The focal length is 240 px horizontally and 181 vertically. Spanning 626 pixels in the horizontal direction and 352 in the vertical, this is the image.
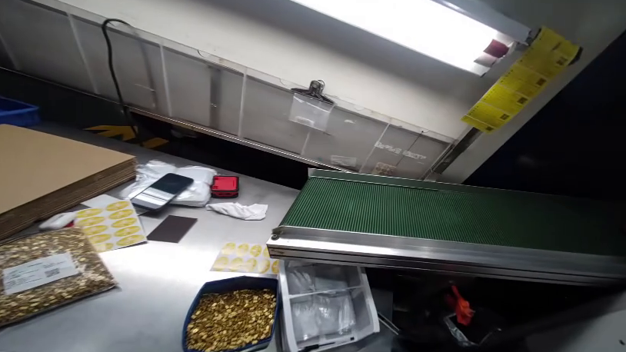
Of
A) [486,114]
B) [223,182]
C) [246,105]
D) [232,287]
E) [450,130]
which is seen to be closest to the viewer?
[486,114]

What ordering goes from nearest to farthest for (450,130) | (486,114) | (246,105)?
(486,114) < (450,130) < (246,105)

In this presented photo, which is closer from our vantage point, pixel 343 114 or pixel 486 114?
pixel 486 114

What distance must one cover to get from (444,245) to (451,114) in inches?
19.51

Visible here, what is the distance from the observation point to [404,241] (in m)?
0.51

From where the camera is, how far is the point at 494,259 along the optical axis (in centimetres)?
46.8

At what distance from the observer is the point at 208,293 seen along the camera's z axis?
1.966 ft

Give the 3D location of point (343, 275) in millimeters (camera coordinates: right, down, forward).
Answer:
(89, 381, 677)

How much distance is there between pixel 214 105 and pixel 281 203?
46.9 cm

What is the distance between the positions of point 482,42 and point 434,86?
19.3cm

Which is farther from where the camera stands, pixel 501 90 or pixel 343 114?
pixel 343 114

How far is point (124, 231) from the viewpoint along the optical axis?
75.5cm

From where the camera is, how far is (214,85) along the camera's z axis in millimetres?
808

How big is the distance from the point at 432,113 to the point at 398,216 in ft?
1.38

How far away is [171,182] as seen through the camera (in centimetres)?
89.1

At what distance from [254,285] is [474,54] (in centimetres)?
84.4

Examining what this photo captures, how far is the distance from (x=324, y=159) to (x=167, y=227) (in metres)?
0.52

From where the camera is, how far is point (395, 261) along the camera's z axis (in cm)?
54.8

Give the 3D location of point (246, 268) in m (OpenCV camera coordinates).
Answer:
(-0.168, 0.326, 0.692)

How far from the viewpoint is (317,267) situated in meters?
0.67

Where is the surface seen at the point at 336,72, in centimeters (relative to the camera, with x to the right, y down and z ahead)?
(7.0, -37.7, 67.2)

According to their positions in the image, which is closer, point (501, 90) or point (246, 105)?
point (501, 90)

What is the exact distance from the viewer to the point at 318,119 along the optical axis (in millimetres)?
762
